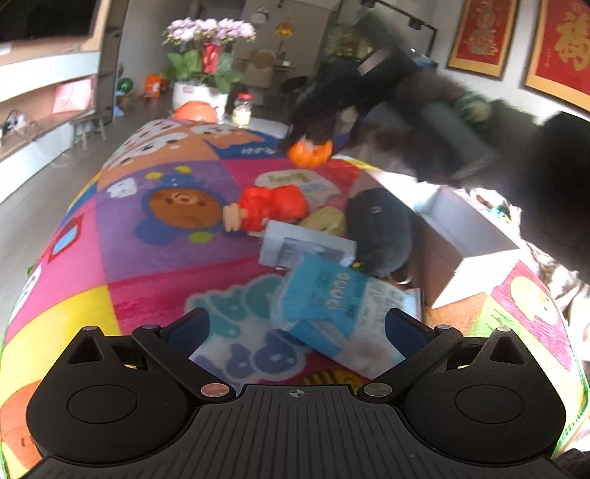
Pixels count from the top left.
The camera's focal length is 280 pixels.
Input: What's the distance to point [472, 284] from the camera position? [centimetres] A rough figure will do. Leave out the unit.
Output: 27
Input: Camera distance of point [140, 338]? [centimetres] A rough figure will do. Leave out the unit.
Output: 8
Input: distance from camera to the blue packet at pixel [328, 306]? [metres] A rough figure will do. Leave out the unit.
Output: 0.18
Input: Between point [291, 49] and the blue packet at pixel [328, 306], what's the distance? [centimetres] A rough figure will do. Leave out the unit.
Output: 517
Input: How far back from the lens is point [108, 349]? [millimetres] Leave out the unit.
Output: 68
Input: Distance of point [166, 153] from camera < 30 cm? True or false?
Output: False
